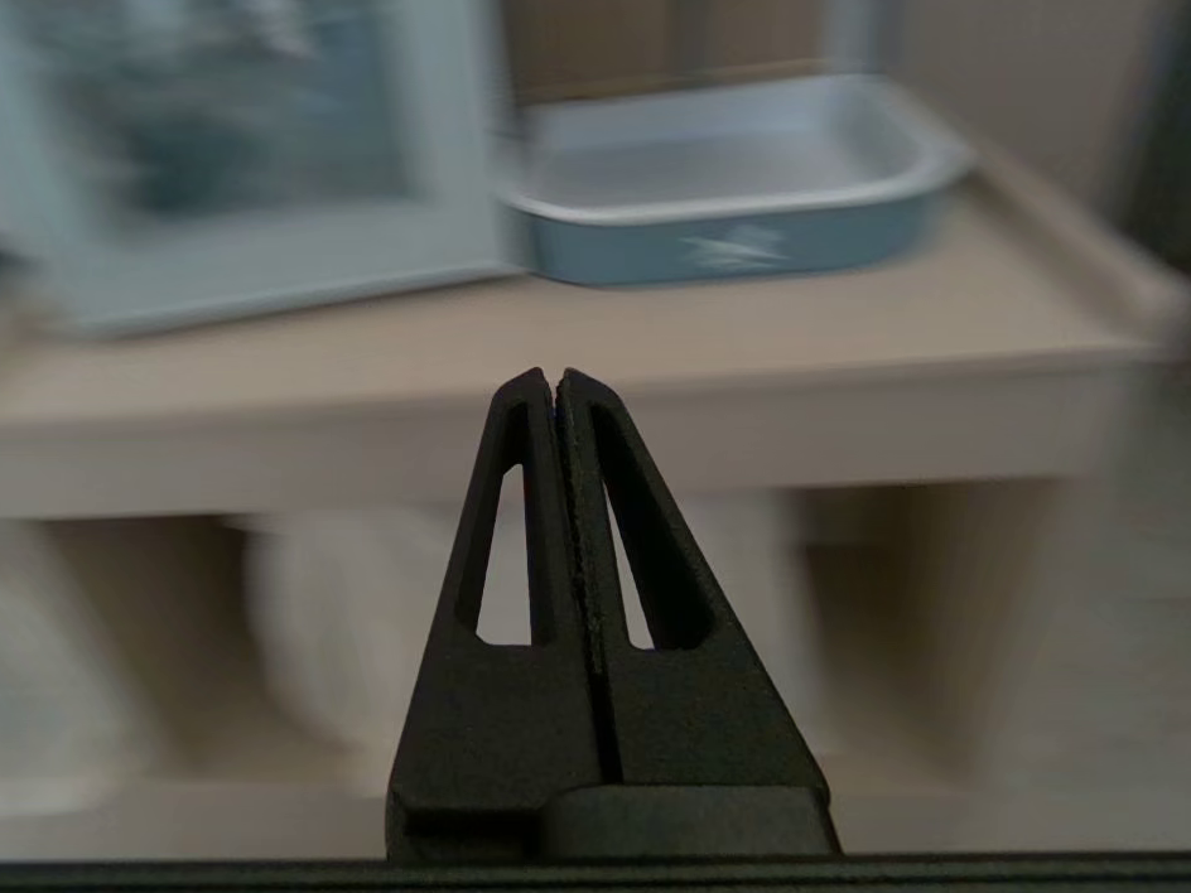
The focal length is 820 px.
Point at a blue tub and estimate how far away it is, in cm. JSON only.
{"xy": [710, 172], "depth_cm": 78.1}
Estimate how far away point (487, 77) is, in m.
0.57
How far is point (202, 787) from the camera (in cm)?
90.2
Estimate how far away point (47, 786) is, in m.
0.92
